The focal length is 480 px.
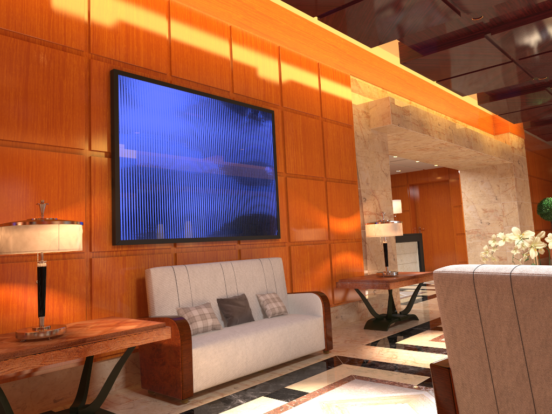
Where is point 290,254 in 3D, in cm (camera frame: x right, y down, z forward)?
(16, 76, 547)

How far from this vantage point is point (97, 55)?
3.94 metres

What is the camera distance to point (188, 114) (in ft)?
14.7

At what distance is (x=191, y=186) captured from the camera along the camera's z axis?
4.43 metres

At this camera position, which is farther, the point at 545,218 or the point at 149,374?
the point at 545,218

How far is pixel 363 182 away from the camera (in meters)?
6.94

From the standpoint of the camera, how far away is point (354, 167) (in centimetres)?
672

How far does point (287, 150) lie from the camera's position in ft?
18.5

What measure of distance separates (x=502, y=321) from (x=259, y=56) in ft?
14.4

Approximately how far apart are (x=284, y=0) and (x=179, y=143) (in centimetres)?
162

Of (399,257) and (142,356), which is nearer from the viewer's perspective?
(142,356)

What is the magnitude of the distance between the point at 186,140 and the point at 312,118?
2.14m

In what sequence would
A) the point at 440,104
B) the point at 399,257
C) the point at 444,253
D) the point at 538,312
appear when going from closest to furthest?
1. the point at 538,312
2. the point at 440,104
3. the point at 399,257
4. the point at 444,253

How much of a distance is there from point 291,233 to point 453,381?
371 cm

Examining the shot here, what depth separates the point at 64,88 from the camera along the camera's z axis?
12.0 ft

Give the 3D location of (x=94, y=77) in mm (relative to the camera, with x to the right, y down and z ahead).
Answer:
(-1471, -896, 3872)

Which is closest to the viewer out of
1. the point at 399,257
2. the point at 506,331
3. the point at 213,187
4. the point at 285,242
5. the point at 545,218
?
the point at 506,331

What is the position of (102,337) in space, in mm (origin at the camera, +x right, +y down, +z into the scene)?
(-1011, 870, 2785)

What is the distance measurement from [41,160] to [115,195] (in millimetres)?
601

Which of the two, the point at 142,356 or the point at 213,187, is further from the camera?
the point at 213,187

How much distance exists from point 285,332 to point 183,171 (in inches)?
66.8

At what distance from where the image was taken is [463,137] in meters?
9.25

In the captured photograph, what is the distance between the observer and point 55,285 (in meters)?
3.45
